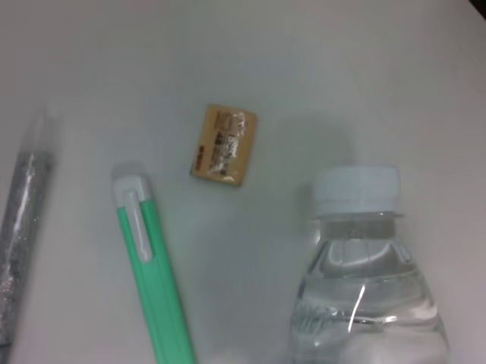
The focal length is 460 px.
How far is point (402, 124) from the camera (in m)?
0.207
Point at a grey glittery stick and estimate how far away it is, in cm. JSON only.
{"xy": [34, 158], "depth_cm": 20.6}
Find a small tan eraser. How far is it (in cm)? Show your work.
Location: (223, 151)
Endpoints: (215, 180), (234, 109)
Apparent size = sqrt((234 - 215)**2 + (180 - 109)**2) = 73 px
True size ~ 3.2 cm
Depth = focal length * true size / apparent size = 460 * 3.2 / 73 = 20.2 cm
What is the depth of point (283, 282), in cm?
20.1
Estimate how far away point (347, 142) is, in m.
0.206
